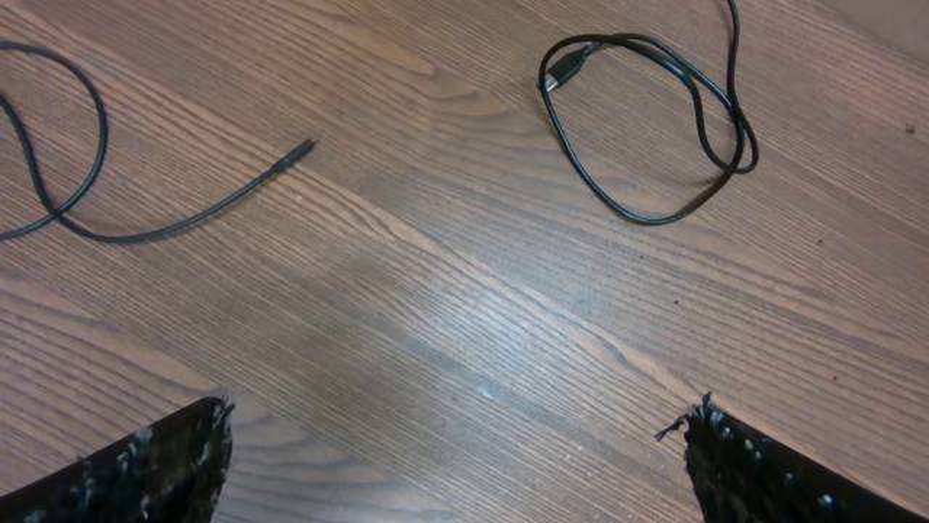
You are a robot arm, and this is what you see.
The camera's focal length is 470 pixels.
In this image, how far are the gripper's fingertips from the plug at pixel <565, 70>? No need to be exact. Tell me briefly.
Straight-line range from the fingertips to the plug at pixel <565, 70>: 14 in.
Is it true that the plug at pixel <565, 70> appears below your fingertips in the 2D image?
No.
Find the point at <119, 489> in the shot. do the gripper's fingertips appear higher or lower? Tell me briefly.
The gripper's fingertips are higher in the shot.
